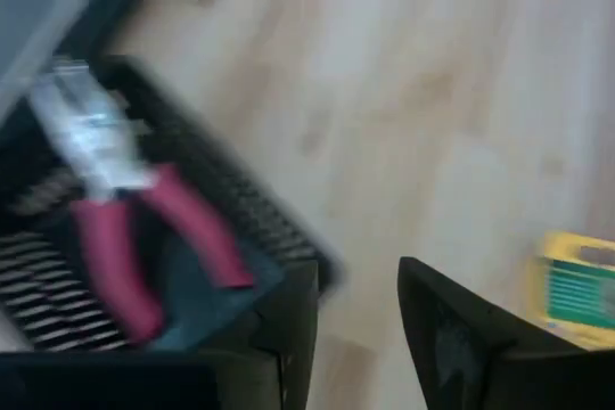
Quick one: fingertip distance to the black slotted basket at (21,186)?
About 19.0 cm straight-line.
